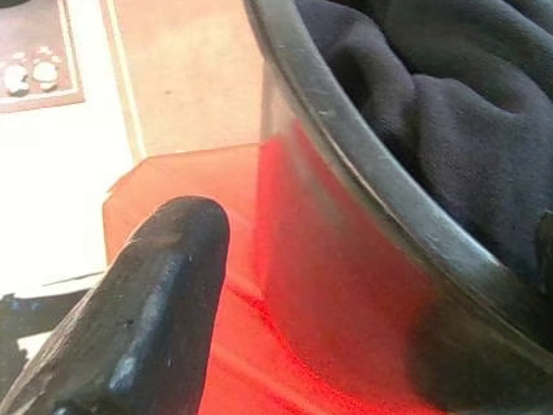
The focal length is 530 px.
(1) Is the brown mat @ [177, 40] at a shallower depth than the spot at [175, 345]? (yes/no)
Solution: no
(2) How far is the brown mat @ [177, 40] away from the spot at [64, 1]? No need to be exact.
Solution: about 24 centimetres
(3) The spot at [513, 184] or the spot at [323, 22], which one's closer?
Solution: the spot at [513, 184]
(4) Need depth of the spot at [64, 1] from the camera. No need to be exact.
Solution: about 109 centimetres
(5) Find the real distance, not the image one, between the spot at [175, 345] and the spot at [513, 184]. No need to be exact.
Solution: about 9 centimetres
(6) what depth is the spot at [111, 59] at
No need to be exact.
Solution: about 107 centimetres
